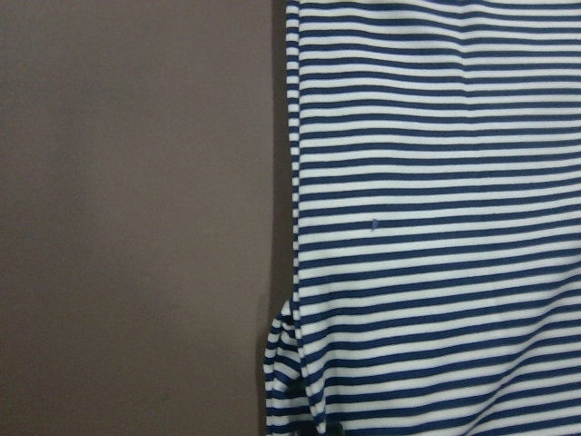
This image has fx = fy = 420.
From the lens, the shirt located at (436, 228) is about 7.0 in away.
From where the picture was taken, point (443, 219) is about 7.1 in away.
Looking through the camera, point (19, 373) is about 6.0 in away.
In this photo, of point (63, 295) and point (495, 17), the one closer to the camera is point (63, 295).
